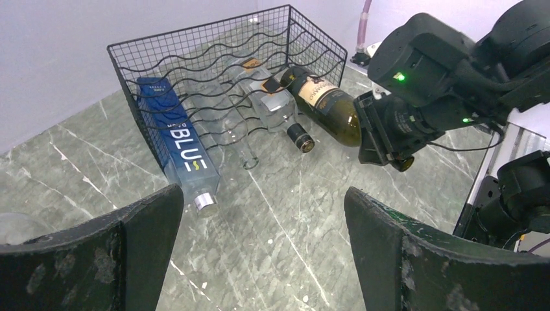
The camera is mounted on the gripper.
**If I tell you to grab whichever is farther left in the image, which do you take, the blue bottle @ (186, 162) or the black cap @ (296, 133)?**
the blue bottle

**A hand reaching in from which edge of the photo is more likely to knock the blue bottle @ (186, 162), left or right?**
left

